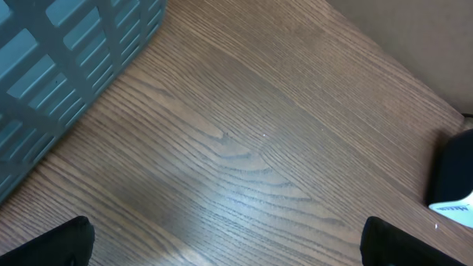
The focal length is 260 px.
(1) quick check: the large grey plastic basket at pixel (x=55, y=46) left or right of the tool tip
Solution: Left
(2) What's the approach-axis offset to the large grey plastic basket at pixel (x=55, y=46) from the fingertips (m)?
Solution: 0.064 m
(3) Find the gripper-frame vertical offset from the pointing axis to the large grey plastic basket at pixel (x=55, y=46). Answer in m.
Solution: Up by 0.059 m
